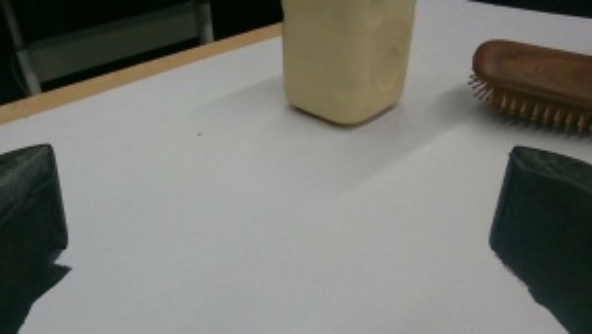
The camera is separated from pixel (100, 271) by 23 centimetres.
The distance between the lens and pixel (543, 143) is 35 centimetres.
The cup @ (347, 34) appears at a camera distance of 32 centimetres.
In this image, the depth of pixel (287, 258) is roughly 24 centimetres.
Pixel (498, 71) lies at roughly 34 centimetres from the camera.
